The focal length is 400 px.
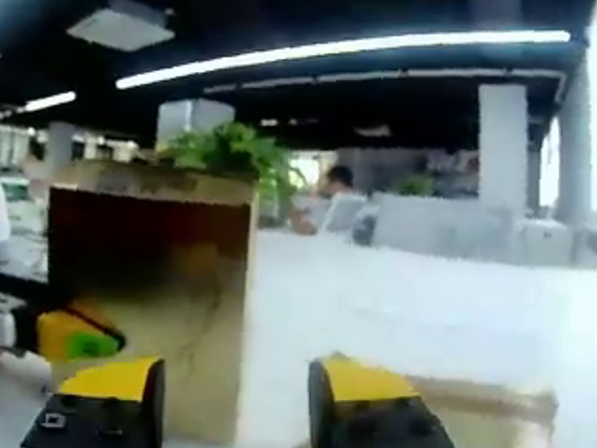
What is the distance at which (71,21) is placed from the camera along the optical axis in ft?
11.233

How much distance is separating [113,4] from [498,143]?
480.5cm

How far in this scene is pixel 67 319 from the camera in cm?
20.8

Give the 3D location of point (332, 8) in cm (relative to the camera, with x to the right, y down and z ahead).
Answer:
(40.2, -208.6, 358.1)

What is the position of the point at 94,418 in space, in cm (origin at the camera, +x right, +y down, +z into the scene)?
(-4.2, 4.5, 7.4)

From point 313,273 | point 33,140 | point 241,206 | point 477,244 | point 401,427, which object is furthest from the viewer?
point 33,140

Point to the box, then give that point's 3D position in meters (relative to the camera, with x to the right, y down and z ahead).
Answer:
(151, 304), at (-0.083, 0.048, 0.221)

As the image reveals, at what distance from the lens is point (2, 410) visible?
0.643ft

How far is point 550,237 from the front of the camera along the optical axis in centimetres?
249.3

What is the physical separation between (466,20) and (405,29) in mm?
693

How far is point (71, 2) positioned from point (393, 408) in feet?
14.696

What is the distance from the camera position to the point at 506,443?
18.3 cm

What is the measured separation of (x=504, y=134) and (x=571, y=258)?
2.872 m

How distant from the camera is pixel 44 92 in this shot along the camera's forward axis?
4281 millimetres

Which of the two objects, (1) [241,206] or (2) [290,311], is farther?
(2) [290,311]

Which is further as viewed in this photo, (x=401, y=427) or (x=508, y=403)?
(x=508, y=403)

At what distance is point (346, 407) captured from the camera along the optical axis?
0.086 m

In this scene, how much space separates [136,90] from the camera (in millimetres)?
4769
